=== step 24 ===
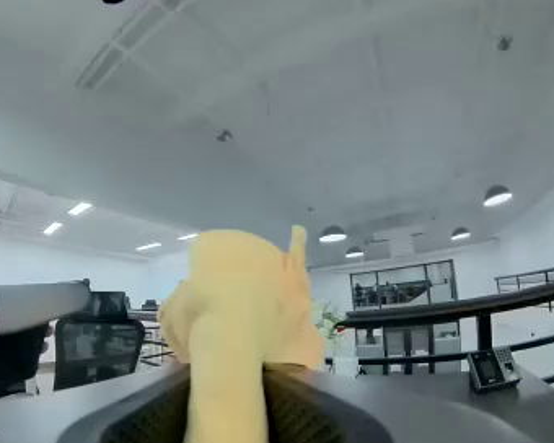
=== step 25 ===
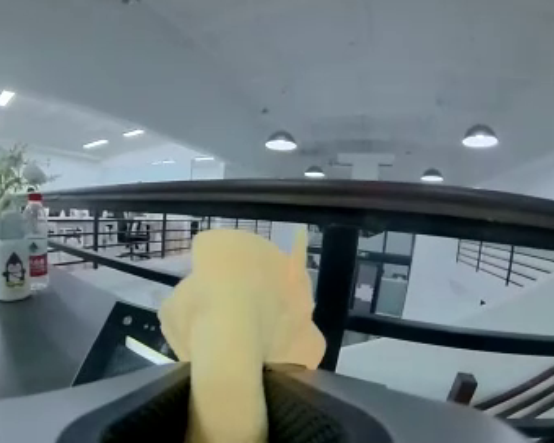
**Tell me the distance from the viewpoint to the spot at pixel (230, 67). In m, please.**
~3.57 meters

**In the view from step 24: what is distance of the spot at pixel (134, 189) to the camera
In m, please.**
~2.71 meters

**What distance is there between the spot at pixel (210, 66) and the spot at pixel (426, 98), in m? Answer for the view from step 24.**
~2.90 meters

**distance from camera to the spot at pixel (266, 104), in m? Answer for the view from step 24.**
~3.16 meters

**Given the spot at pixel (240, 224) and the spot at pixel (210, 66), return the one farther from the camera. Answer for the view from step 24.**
the spot at pixel (240, 224)

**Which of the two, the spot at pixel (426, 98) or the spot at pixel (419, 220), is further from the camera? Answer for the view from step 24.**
the spot at pixel (419, 220)

